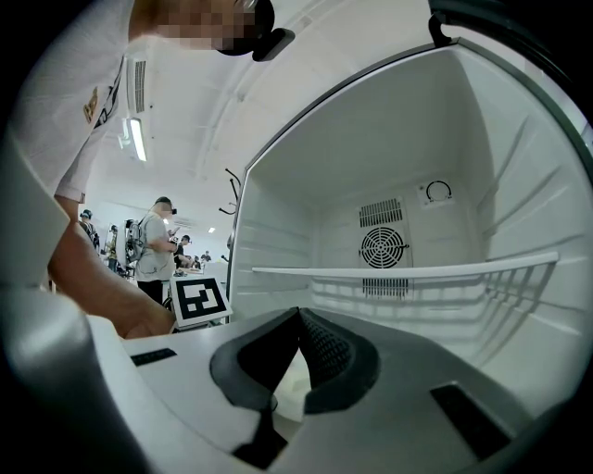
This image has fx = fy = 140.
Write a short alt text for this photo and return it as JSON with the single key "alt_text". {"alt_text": "Fisheye view from a gripper facing an empty white compartment with a shelf, with people in the room to the left"}
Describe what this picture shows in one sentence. A wide-angle gripper camera looks into an empty, fridge-like white compartment with a shelf and a round vent, while a person in a white top stands close by on the left and others are in the room behind.
Give the depth of the point at (384, 248) relative to the camera. I need it in millimeters. 251 mm.
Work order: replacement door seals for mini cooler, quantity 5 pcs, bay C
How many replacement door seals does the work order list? The work order lists 5 pcs of replacement door seals.
Figure out whether the shelf at (408, 271) or the spot at (405, 196) is nearer the camera. The shelf at (408, 271).
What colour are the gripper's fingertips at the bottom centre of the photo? Black
